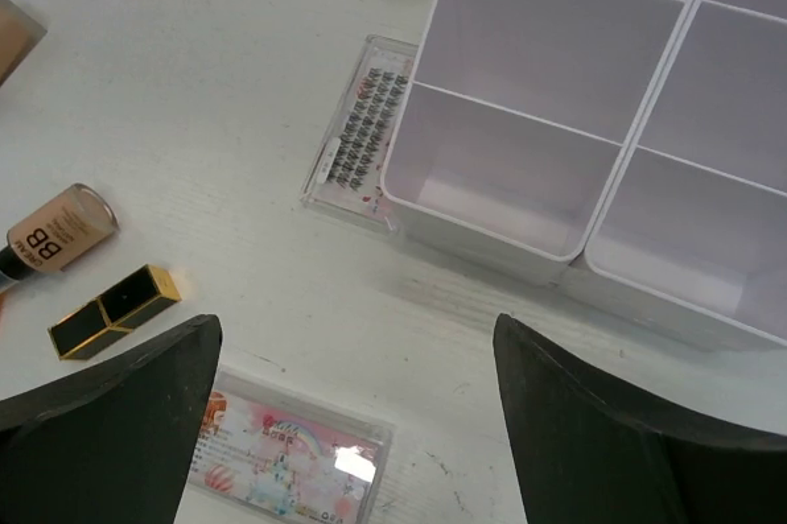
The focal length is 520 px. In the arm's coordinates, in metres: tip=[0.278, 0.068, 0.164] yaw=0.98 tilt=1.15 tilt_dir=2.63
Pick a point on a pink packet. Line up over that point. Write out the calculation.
Pink packet: pixel (292, 454)
Where the gripper would land: (412, 365)
Error right in the picture: about -0.069 m
Error up in the picture: about -0.050 m
Picture right, in the arm's axes = (cos(yaw), sin(yaw)) = (cos(0.98), sin(0.98)) = (0.557, 0.830)
Picture up, in the arm's axes = (-sin(yaw), cos(yaw)) = (-0.830, 0.557)
Move = error right * picture right + error up * picture up = -0.069 * (0.557, 0.830) + (-0.050) * (-0.830, 0.557) = (0.003, -0.085) m
New position = tip + move = (0.278, 0.068) + (0.003, -0.085) = (0.281, -0.017) m
Distance to move = sqrt(0.003^2 + (-0.085)^2) = 0.085 m
Already lined up (within 0.02 m)? 0.085 >= 0.02, so no
